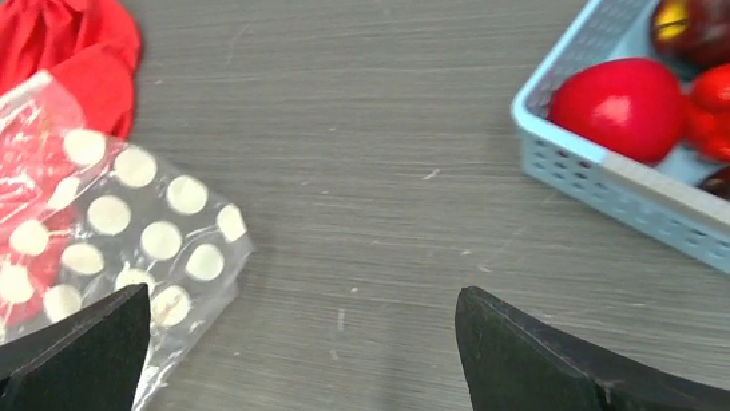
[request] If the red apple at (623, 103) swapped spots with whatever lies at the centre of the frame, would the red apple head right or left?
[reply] Left
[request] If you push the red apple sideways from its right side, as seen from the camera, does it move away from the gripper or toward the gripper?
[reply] Toward the gripper
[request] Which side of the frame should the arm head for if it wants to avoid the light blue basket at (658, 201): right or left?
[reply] Left
